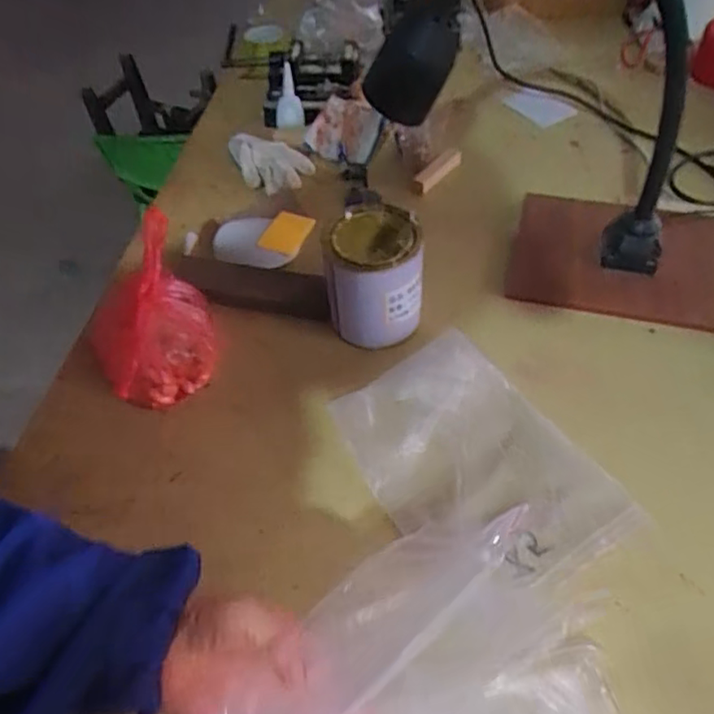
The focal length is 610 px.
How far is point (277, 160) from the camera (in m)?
0.886
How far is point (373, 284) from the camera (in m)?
0.635
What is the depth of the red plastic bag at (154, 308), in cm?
67.1
